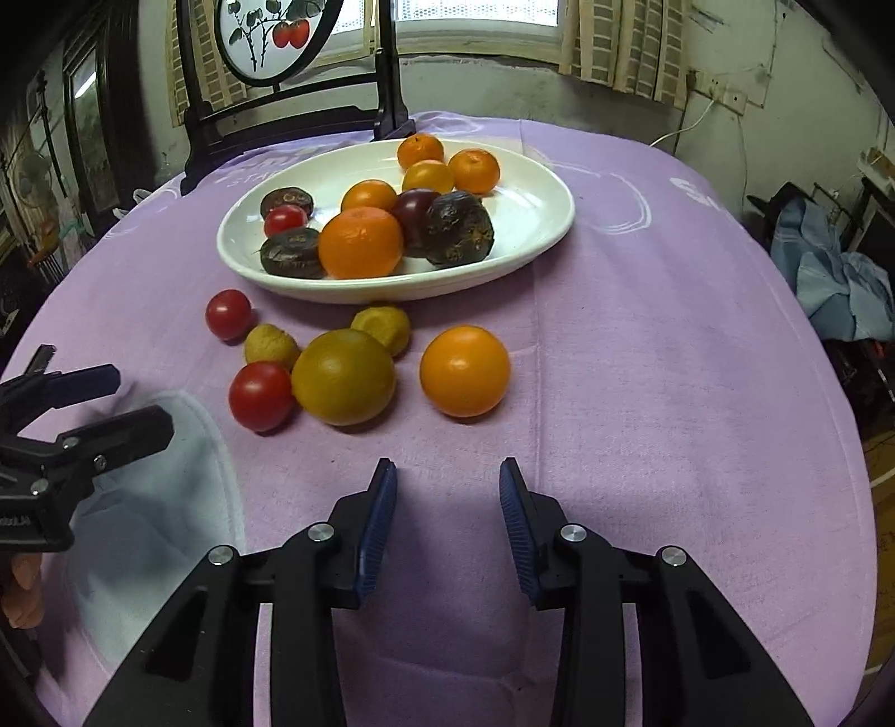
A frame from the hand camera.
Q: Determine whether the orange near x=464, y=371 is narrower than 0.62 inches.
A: no
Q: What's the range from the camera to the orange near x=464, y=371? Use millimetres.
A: The depth is 124 millimetres.
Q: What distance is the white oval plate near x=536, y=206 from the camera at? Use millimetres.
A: Depth: 228 millimetres.
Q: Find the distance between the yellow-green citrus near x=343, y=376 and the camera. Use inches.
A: I'd say 4.7 inches.
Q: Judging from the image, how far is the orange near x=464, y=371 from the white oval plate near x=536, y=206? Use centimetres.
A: ~17.4 centimetres
